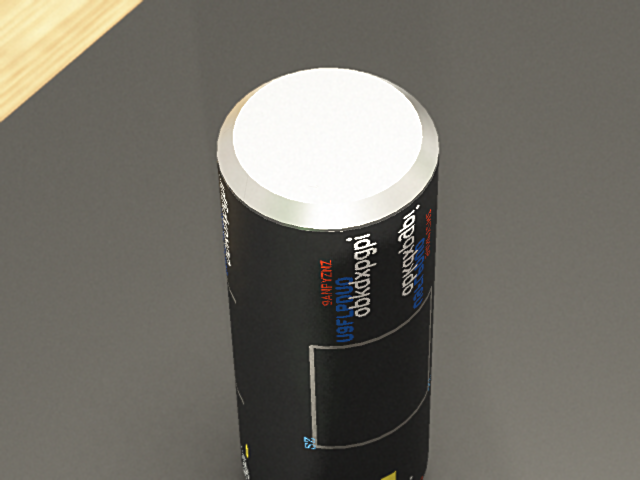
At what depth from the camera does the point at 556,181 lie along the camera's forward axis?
66.3 centimetres

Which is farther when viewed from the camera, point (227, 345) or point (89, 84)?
point (89, 84)

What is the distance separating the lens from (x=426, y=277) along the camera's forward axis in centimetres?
51.4

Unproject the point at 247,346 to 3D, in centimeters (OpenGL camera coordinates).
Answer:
(-1.8, -2.7, -52.8)

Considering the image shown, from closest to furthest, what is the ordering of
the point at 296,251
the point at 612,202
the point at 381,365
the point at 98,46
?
the point at 296,251
the point at 381,365
the point at 612,202
the point at 98,46

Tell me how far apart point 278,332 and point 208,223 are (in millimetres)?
147

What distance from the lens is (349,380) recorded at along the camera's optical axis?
52.2 cm

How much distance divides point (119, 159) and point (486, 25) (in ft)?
0.448

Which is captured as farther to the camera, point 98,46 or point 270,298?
point 98,46

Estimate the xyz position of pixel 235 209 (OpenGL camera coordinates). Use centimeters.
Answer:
(-2.0, 0.7, -49.0)

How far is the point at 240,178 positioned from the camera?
486 mm

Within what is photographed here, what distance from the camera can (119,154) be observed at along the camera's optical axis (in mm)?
675

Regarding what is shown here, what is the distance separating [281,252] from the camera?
48.8 cm

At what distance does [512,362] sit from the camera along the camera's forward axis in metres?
0.616

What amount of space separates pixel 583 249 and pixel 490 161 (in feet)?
0.153

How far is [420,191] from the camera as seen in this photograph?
0.485 m

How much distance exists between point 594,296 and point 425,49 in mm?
120
